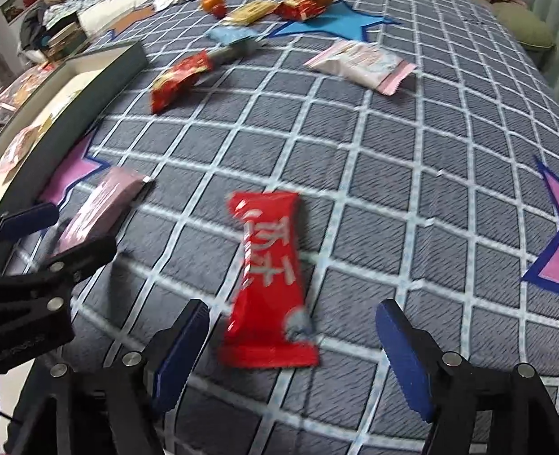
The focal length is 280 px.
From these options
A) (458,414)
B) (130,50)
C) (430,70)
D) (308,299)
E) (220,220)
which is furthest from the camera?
(130,50)

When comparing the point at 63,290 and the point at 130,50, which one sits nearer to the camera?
the point at 63,290

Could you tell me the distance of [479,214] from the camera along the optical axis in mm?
139

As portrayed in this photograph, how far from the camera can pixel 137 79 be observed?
0.250 m

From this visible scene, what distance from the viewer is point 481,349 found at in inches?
4.13

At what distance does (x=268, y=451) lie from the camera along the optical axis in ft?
0.307

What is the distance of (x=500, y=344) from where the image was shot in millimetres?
104

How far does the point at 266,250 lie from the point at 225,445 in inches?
3.80

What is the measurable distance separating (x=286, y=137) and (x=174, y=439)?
0.624 ft

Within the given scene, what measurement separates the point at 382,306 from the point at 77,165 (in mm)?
264

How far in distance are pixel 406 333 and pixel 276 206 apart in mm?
87

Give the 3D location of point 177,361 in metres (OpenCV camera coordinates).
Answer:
(-0.034, 0.043, 0.079)

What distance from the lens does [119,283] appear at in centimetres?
14.3

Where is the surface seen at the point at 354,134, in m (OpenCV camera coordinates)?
(0.049, -0.062, 0.173)

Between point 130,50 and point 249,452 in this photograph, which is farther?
point 130,50

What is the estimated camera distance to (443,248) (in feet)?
0.439

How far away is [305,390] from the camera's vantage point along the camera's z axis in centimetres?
10.6

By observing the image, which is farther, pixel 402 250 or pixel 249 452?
pixel 402 250

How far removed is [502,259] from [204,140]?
8.38 inches

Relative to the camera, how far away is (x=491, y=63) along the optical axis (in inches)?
8.37

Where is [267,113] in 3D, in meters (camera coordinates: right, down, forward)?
(-0.010, -0.084, 0.191)

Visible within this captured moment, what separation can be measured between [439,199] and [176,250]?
158 millimetres

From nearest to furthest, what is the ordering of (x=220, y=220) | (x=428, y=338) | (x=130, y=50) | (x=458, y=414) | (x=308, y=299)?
(x=458, y=414) < (x=428, y=338) < (x=308, y=299) < (x=220, y=220) < (x=130, y=50)
